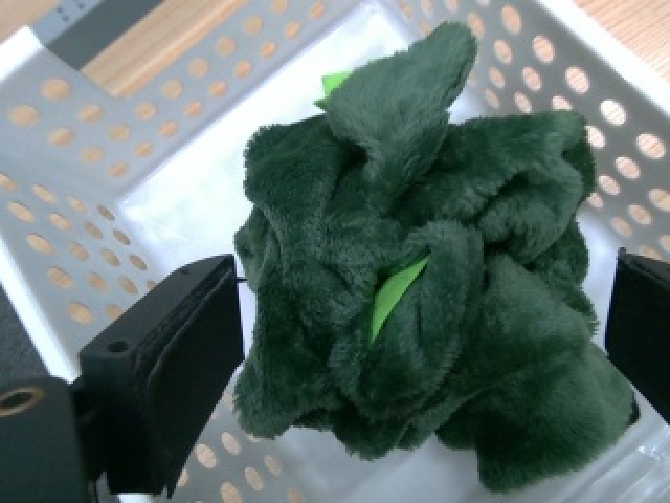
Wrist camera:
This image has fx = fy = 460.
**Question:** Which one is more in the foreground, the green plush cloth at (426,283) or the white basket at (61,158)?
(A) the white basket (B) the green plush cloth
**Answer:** B

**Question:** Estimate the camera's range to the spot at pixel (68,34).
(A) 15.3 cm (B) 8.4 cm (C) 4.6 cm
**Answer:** A

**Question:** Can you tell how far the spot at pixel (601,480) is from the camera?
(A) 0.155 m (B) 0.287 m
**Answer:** A

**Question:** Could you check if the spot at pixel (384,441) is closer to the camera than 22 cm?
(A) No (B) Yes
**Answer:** B

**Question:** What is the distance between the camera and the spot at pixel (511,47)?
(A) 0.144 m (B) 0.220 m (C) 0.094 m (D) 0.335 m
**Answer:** A

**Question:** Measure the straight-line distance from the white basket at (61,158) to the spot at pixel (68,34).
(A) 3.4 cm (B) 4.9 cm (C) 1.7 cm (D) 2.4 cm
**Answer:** B

